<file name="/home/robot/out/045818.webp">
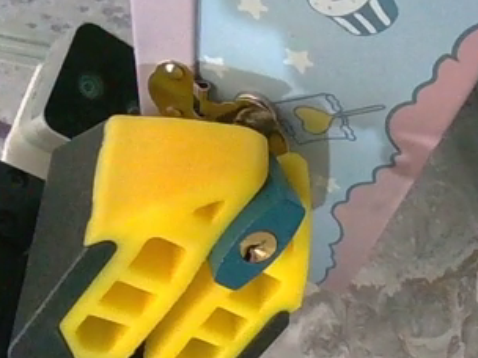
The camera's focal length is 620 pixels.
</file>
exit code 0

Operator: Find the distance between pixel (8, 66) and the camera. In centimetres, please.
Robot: 83.6
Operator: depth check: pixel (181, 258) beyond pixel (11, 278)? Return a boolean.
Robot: False
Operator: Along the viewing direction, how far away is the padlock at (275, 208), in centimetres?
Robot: 11.9
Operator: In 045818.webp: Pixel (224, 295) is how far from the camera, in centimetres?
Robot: 13.5
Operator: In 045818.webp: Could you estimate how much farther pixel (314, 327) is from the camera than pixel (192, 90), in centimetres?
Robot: 23.1
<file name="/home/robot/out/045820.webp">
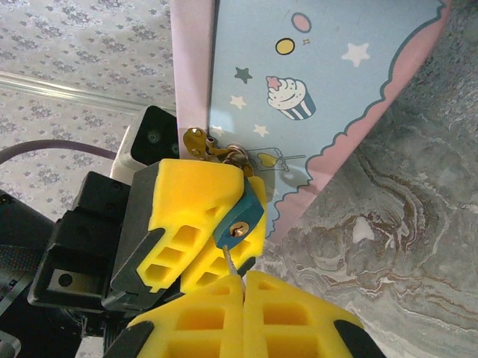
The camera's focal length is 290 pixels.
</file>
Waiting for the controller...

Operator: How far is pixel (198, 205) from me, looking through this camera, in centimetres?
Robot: 10.2
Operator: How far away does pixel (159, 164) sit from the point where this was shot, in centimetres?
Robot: 11.7
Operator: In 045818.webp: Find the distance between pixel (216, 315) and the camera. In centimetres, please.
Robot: 14.2
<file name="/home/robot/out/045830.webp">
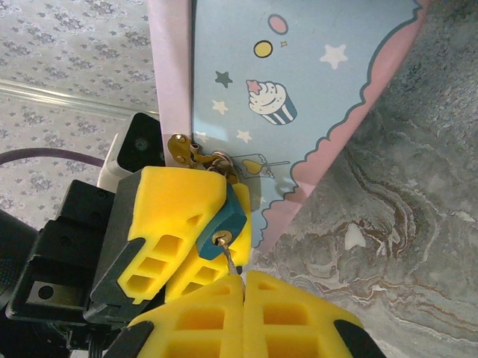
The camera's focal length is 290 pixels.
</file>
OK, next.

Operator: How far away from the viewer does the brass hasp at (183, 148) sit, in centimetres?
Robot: 10.9
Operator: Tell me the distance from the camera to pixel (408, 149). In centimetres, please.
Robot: 16.3
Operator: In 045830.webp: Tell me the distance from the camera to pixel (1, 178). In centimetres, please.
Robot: 66.9
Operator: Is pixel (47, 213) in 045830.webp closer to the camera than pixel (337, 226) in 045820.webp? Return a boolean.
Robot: False
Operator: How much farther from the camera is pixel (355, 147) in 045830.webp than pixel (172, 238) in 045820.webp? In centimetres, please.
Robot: 10.1
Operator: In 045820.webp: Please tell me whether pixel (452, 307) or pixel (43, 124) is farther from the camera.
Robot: pixel (43, 124)
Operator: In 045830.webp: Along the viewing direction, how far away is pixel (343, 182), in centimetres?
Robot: 21.8
